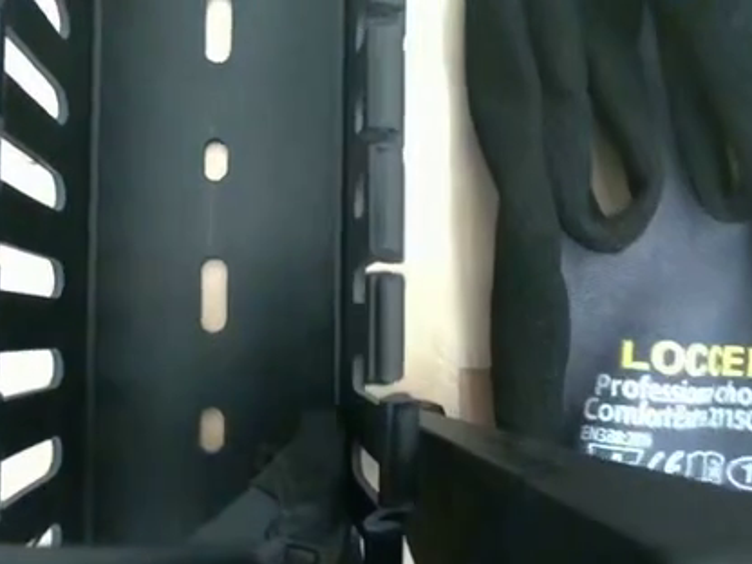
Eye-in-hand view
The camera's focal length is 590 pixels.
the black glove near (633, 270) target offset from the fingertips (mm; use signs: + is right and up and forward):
[+46, +29, +2]
